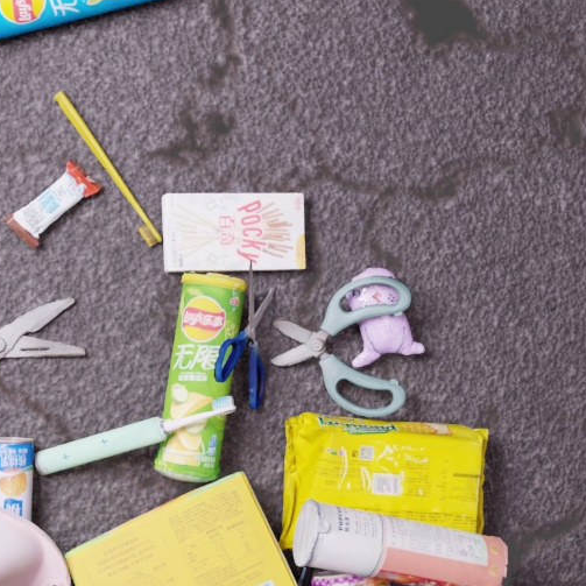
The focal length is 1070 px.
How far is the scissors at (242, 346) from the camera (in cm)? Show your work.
Edges: (268, 293), (257, 409)
True size across the line of sight ≈ 12.5 cm
Size in the image = √((268 - 257)² + (409 - 293)²) = 117 px
Distance from the camera = focal length · true size / size in the image = 1070 · 12.5 / 117 = 114.3 cm
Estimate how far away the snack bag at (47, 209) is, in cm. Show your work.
Edges: (17, 235), (85, 174)
True size across the line of sight ≈ 9.7 cm
Size in the image = √((85 - 17)² + (235 - 174)²) = 91 px
Distance from the camera = focal length · true size / size in the image = 1070 · 9.7 / 91 = 114.1 cm
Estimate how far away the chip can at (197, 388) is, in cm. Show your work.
Edges: (216, 272), (185, 482)
True size across the line of sight ≈ 22.6 cm
Size in the image = √((216 - 185)² + (482 - 272)²) = 212 px
Distance from the camera = focal length · true size / size in the image = 1070 · 22.6 / 212 = 114.1 cm
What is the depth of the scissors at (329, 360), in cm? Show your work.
Edges: (366, 272), (365, 416)
True size across the line of sight ≈ 15.9 cm
Size in the image = √((366 - 365)² + (416 - 272)²) = 144 px
Distance from the camera = focal length · true size / size in the image = 1070 · 15.9 / 144 = 118.1 cm
